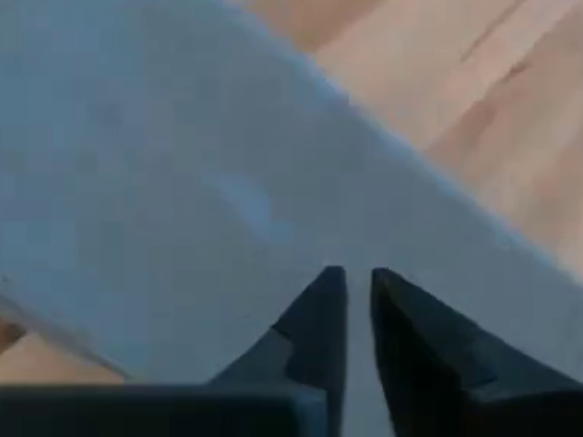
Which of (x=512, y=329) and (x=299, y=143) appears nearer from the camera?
(x=299, y=143)

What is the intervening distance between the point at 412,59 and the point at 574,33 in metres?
0.094

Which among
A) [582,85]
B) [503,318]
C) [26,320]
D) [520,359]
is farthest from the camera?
[582,85]

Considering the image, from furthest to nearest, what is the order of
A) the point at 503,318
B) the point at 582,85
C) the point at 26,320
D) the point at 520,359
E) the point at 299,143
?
the point at 582,85 > the point at 503,318 > the point at 299,143 > the point at 26,320 > the point at 520,359

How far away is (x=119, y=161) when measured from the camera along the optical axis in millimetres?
154

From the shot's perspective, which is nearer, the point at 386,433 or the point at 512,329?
the point at 386,433

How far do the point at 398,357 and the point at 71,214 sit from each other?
0.356 feet

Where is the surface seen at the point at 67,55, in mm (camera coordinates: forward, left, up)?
(151, 68, 50)

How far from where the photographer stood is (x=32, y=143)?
146mm

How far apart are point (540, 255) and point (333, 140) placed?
0.344 ft

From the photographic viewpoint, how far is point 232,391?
1.40 inches

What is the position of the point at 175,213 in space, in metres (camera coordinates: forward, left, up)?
(0.158, 0.037, 0.002)

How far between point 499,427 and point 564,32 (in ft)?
0.740

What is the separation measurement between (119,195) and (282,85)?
66 mm

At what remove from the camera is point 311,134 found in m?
0.174

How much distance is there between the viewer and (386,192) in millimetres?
183

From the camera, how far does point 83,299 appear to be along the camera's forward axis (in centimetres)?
14.8

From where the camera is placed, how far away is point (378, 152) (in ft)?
0.599

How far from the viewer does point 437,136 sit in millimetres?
192

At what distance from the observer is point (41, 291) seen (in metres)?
0.145

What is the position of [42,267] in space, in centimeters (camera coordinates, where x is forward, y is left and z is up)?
(14.6, 7.2, -1.4)

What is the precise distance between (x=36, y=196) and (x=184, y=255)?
46mm

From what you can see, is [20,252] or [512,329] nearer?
[20,252]
